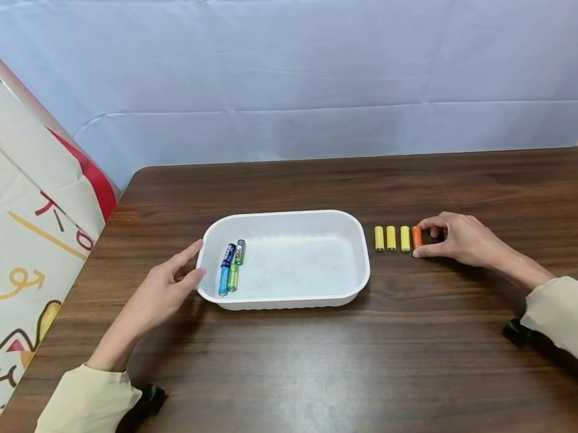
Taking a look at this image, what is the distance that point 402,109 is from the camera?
0.591 m

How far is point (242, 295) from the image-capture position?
1.687ft

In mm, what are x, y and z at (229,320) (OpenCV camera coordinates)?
(-88, 170, 495)

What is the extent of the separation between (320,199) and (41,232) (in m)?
0.463

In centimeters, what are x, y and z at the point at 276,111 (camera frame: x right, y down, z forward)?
(-2.3, -22.1, 61.0)

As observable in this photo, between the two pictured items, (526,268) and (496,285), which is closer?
(526,268)

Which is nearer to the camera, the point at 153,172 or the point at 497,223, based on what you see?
the point at 497,223

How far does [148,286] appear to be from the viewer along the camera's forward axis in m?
0.418

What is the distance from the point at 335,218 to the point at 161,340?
338mm

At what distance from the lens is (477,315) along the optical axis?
0.452 meters

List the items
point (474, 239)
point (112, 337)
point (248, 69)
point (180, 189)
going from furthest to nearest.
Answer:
point (180, 189)
point (248, 69)
point (474, 239)
point (112, 337)

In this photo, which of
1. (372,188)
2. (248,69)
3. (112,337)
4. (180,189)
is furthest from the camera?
(180,189)

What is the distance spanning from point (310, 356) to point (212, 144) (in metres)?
0.500

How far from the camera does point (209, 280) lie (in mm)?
530

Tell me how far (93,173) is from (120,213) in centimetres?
10.8

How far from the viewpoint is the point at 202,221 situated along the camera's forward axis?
0.641 metres

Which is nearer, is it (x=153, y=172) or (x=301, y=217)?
(x=301, y=217)

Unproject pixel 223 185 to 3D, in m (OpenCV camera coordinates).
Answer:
(-0.138, -0.074, 0.699)

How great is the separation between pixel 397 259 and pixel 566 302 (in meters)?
0.218

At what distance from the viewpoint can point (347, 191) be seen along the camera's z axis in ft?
2.082

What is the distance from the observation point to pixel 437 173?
2.113ft

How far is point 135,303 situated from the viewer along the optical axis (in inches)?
15.94

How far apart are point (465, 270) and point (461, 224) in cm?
9.2
